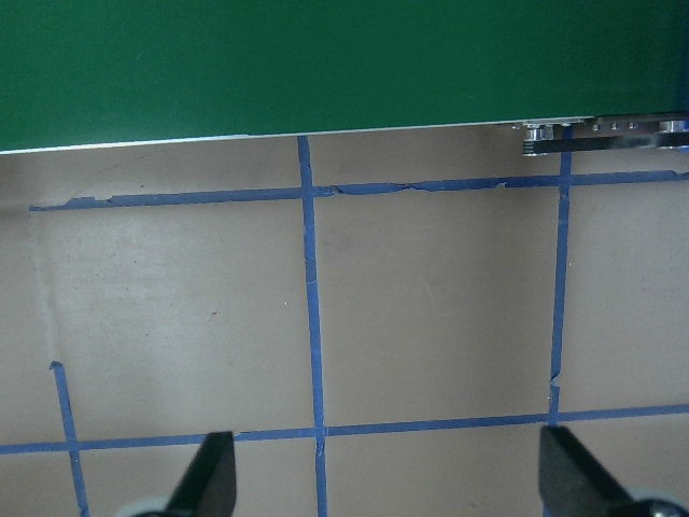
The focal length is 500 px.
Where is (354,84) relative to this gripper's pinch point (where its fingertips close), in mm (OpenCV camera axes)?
(-6, -187, 211)

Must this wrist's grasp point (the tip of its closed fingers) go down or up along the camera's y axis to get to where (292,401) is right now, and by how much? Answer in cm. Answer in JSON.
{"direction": "down", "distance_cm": 8.5}

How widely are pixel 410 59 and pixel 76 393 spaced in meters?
0.43

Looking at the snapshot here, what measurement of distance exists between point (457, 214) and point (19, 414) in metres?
0.47

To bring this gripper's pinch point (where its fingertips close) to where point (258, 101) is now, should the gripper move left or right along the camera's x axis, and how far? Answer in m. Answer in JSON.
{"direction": "left", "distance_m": 0.077}

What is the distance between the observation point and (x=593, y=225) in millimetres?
475

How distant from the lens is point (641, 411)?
51.8cm

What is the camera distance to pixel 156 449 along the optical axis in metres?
0.50

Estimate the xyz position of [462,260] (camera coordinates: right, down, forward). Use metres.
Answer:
(0.110, 0.001, 0.477)

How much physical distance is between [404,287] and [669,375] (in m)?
0.29

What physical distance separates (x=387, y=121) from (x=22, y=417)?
1.479ft

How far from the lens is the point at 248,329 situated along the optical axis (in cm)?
48.2

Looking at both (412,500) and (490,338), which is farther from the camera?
(412,500)

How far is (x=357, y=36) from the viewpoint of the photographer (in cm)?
36.5

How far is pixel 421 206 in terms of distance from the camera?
46.4cm

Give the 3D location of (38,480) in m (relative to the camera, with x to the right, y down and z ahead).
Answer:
(-0.314, 0.226, 0.506)

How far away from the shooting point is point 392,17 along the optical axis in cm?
36.4

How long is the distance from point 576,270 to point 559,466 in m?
0.39

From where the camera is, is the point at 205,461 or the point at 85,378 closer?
the point at 205,461

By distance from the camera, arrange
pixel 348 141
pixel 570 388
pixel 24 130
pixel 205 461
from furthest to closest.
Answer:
1. pixel 570 388
2. pixel 348 141
3. pixel 24 130
4. pixel 205 461

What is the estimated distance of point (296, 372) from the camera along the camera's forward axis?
49.3 cm

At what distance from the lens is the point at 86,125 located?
1.213 ft

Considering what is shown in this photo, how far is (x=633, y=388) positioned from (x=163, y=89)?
1.708ft

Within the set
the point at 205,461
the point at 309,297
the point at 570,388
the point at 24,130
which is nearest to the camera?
the point at 205,461

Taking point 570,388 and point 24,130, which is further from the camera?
point 570,388

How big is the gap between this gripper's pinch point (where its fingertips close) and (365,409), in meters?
0.36

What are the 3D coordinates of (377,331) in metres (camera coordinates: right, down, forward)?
(0.030, 0.071, 0.488)
